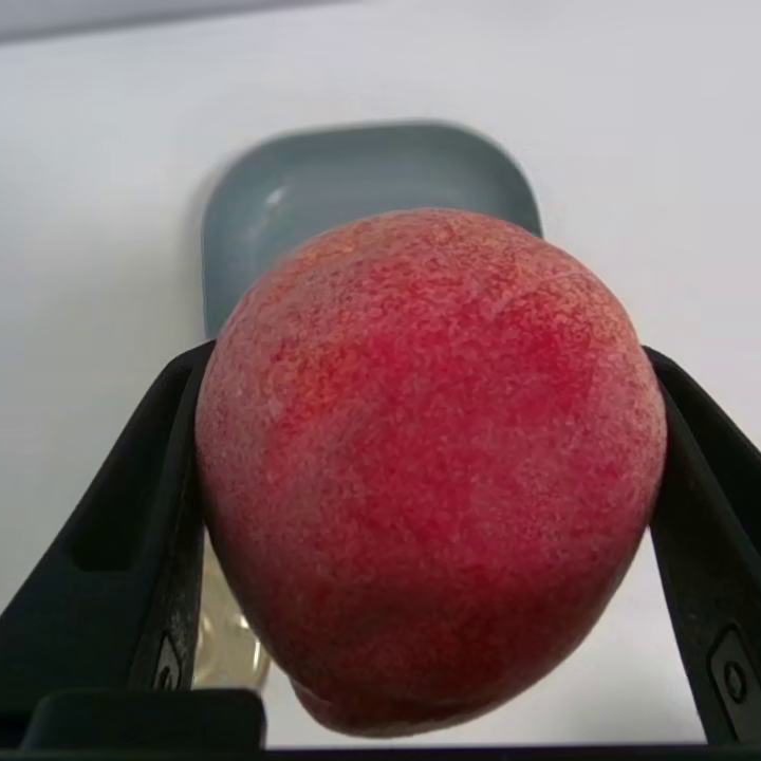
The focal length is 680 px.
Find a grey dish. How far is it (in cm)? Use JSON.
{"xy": [364, 180], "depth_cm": 28.8}
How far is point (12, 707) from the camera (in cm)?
6.1
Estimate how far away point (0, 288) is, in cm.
29.2
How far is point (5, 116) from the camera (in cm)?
30.6
